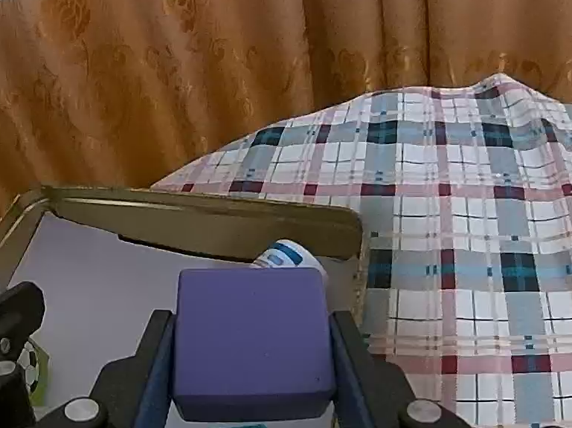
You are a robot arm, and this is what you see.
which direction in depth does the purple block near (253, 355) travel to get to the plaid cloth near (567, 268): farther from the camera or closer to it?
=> Farther.
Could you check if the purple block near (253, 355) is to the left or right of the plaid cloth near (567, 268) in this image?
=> Left.
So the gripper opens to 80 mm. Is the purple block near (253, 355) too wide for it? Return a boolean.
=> False
